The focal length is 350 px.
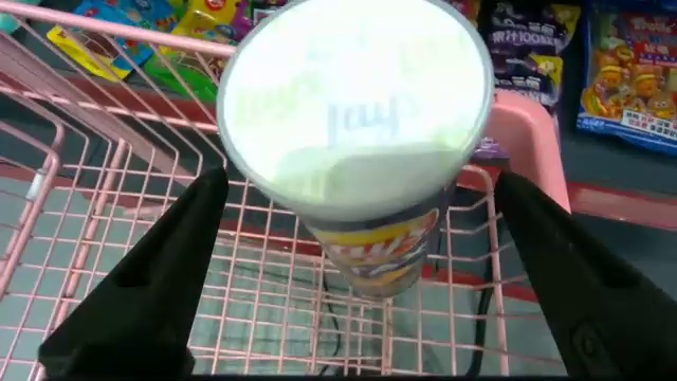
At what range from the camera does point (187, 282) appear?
0.095m

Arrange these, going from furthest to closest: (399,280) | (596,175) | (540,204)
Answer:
1. (596,175)
2. (399,280)
3. (540,204)

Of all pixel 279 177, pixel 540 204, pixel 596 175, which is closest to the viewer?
pixel 279 177

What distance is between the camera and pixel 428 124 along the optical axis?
3.20 inches

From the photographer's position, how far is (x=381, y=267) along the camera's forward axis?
0.138 meters

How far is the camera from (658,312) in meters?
0.072

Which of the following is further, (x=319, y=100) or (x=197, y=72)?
(x=197, y=72)

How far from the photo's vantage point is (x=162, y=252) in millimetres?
91

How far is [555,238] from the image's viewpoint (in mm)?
93

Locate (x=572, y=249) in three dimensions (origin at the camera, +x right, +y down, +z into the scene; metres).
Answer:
(0.060, 0.014, 0.088)

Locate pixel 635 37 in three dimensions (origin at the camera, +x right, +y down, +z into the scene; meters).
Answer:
(0.369, -0.197, 0.429)

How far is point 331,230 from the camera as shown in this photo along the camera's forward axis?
9.3cm

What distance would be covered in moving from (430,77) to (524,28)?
482 mm

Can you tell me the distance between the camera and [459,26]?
0.292ft

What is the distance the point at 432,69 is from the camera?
8.6cm

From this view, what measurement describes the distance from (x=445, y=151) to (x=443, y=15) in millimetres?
40

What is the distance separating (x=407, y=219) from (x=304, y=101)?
0.040 meters

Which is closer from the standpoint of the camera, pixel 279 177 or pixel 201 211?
pixel 279 177

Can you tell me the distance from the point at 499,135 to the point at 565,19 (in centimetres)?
40.1

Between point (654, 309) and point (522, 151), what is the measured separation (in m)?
0.122

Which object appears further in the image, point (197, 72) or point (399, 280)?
point (197, 72)

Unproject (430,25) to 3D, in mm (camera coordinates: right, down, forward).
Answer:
(24, -44, 90)

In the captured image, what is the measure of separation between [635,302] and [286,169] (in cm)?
8.3
